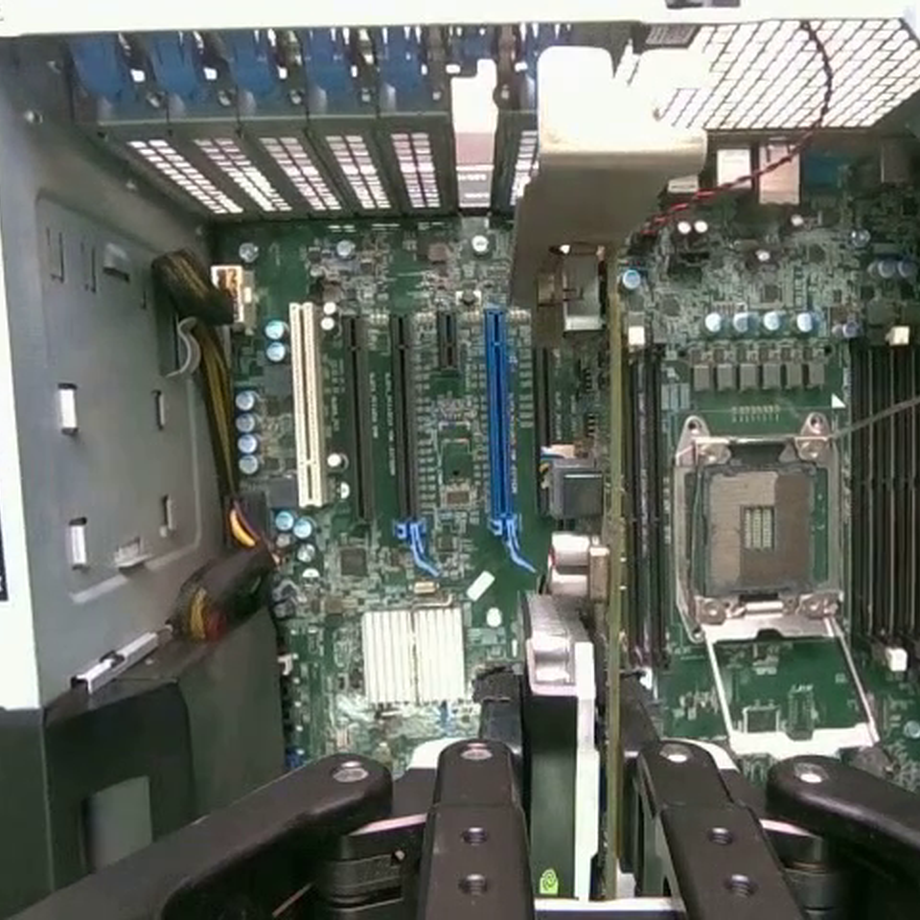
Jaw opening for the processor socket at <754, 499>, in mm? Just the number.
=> 75
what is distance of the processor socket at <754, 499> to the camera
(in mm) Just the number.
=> 340
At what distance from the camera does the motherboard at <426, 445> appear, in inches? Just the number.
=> 13.1
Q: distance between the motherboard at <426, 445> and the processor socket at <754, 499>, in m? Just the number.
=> 0.149
